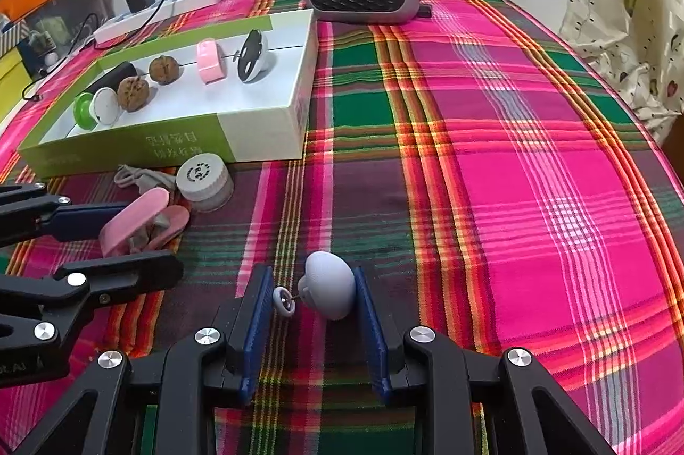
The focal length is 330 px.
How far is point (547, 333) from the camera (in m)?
0.095
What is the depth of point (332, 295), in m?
0.105
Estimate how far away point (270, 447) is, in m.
0.088
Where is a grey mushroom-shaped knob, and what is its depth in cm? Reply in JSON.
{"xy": [330, 292], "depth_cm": 10.5}
